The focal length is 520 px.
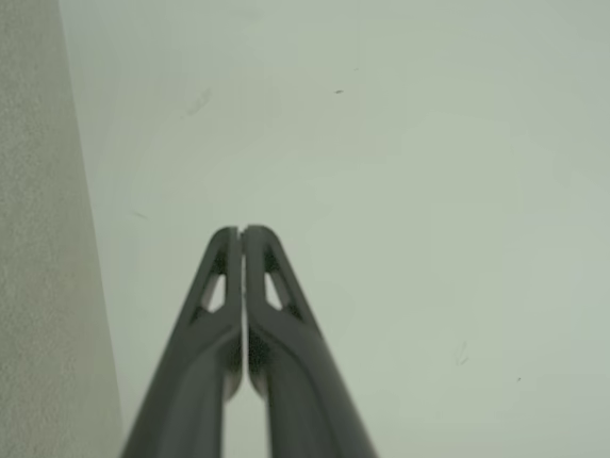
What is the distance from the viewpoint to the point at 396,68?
58.3 centimetres

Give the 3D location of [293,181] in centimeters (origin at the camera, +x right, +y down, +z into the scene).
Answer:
(-1.6, -5.9, 65.9)

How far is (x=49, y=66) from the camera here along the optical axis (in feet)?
0.955

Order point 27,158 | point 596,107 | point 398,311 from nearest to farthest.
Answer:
point 27,158 < point 596,107 < point 398,311

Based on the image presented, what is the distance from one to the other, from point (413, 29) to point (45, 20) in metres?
0.393

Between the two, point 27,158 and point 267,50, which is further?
point 267,50

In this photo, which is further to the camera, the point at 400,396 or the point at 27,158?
the point at 400,396

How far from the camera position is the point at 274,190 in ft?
2.183

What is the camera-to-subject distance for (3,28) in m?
0.224

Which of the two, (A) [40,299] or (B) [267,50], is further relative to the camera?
(B) [267,50]

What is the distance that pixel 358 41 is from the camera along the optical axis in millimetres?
558

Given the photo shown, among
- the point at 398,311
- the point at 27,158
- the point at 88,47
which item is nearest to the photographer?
the point at 27,158

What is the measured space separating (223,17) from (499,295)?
0.506 meters

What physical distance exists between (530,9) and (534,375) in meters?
0.505

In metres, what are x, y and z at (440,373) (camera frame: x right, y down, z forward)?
(0.183, 0.198, 0.796)

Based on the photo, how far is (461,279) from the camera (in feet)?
2.424

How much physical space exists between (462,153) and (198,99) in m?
0.320

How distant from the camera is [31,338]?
277mm

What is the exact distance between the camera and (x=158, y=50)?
1.774 ft

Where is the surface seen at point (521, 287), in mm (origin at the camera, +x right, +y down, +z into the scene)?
(278, 73, 747)

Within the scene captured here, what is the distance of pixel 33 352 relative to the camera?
0.924 ft

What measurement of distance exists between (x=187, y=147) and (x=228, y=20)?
163 millimetres

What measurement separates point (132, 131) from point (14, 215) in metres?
0.376
